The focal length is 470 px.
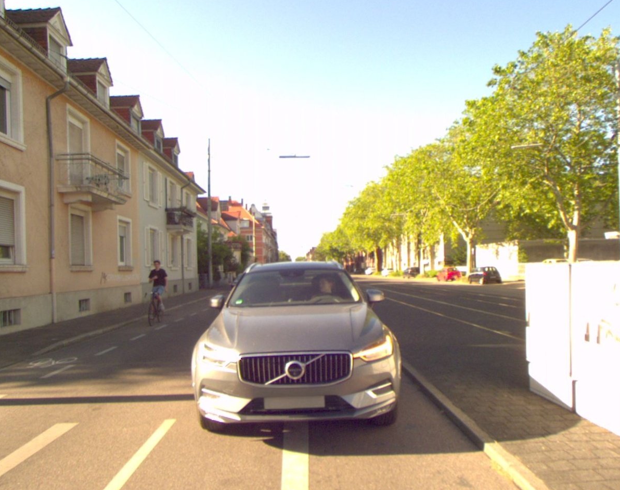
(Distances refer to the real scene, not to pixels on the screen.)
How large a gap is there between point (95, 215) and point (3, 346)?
7.57 meters

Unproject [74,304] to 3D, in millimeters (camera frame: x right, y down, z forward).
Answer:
(-7663, 1942, 14965)

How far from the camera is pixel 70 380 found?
7.44 metres

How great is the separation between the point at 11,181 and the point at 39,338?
4.10 m

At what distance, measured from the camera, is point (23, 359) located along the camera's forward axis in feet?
30.2

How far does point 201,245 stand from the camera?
37.7m

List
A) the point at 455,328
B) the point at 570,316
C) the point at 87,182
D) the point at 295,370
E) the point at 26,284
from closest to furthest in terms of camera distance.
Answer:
1. the point at 295,370
2. the point at 570,316
3. the point at 455,328
4. the point at 26,284
5. the point at 87,182

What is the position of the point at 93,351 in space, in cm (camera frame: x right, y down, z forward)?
(-483, 238, 1022)

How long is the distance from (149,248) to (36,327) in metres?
10.6

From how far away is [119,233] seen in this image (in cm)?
1934

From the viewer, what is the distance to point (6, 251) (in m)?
12.2

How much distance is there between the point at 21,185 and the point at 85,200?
7.94 ft

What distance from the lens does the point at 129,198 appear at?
20513mm

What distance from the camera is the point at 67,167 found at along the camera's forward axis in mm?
14481

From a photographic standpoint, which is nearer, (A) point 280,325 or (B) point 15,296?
(A) point 280,325

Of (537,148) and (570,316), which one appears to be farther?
(537,148)

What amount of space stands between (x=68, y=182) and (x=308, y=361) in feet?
45.1

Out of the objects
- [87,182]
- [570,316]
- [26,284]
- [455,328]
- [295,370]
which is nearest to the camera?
[295,370]

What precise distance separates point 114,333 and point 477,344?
31.7 ft

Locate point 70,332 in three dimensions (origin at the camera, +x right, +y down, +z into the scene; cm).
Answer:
(-654, 241, 1254)

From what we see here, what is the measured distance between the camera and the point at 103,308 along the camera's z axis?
17289 millimetres

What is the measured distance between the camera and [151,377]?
294 inches

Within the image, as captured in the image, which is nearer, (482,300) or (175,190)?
(482,300)
